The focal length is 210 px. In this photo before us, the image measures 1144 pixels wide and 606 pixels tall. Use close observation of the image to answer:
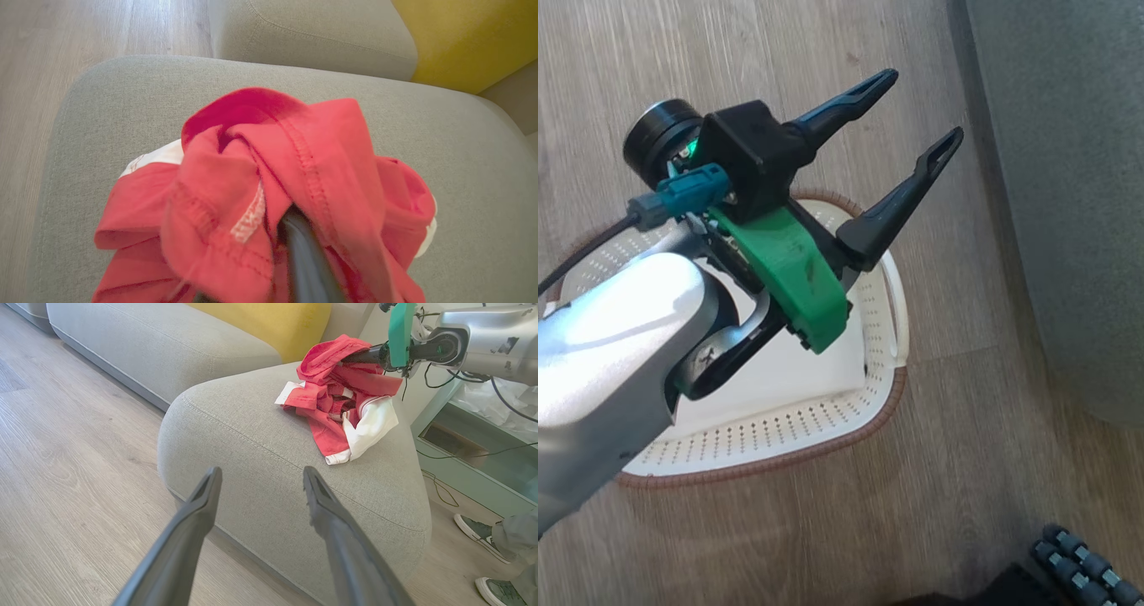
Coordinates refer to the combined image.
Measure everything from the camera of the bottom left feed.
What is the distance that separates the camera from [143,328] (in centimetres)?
70.8

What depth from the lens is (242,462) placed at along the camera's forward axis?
351 mm

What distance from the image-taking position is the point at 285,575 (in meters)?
0.399

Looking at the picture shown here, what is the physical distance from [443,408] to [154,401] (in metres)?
1.487

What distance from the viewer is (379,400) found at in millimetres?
358

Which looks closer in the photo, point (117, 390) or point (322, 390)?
point (322, 390)

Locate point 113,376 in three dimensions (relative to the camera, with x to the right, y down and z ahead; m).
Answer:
(-0.701, -0.327, 0.917)

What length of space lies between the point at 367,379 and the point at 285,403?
150 millimetres

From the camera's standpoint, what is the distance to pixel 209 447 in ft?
1.219

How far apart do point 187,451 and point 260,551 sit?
24.2 centimetres

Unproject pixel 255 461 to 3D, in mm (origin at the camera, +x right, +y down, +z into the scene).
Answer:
(-20, 22, 343)

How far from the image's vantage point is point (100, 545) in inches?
17.32

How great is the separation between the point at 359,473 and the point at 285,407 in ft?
0.584

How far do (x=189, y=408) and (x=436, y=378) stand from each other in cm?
145.6

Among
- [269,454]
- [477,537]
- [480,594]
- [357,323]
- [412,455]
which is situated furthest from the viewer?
[357,323]

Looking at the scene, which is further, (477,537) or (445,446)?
(445,446)

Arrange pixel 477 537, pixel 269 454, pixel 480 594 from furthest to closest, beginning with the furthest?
pixel 477 537
pixel 480 594
pixel 269 454

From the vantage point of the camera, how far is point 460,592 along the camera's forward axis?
2.084ft

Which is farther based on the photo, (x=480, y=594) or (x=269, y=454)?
(x=480, y=594)

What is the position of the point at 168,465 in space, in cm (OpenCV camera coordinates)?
(-21.1, 3.6, 44.0)

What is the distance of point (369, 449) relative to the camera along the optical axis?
389 mm

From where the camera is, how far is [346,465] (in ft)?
1.133

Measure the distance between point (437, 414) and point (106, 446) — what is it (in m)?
1.589
